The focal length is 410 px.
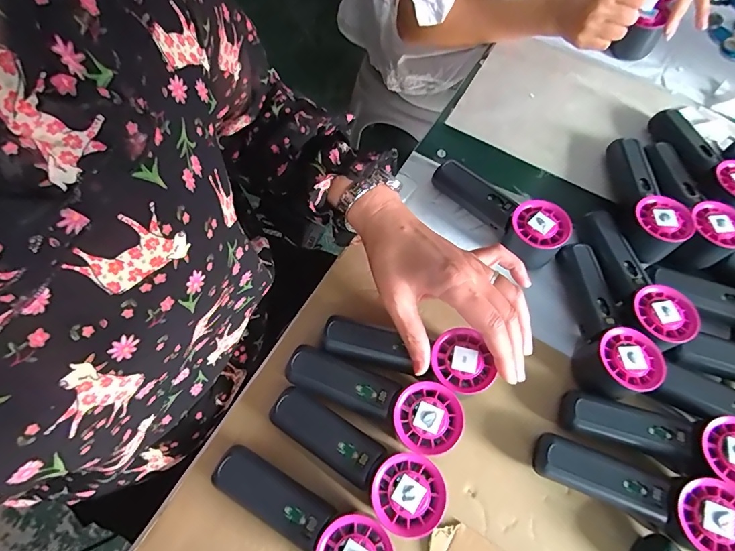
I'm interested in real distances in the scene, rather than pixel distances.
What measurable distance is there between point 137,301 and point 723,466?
0.45 meters

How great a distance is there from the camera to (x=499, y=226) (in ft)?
1.44

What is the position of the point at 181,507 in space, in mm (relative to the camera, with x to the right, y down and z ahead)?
(-157, 197, 345)

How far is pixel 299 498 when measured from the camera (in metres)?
0.32

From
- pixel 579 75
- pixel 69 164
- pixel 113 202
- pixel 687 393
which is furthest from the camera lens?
pixel 579 75

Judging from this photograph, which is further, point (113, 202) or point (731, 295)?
point (731, 295)

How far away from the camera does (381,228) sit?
1.100 feet

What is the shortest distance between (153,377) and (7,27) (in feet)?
0.57

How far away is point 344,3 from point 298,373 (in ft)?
2.65

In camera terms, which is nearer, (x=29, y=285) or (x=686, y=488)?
(x=29, y=285)

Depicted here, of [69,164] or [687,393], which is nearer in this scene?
[69,164]

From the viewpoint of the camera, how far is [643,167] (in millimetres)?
473

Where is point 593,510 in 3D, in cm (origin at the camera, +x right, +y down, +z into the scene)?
(20.0, 20.7, 36.0)

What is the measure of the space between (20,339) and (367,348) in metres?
0.25

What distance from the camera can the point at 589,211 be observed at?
0.46 metres

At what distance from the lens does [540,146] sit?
517 millimetres

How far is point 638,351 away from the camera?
1.200 feet

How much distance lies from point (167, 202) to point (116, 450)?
15.8 cm

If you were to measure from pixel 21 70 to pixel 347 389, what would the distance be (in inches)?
11.50

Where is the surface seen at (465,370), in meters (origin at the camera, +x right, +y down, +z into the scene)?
(0.084, 0.082, 0.352)

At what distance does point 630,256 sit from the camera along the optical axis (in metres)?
0.42

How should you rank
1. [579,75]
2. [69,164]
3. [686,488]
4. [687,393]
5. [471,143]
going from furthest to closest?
1. [579,75]
2. [471,143]
3. [687,393]
4. [686,488]
5. [69,164]

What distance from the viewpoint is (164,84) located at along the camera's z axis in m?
0.20
